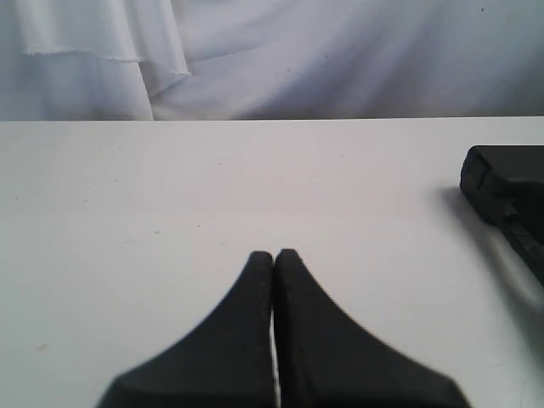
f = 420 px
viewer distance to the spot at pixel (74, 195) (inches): 20
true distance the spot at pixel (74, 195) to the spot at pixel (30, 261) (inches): 4
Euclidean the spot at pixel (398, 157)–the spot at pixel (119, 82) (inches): 22
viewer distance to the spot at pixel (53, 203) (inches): 19
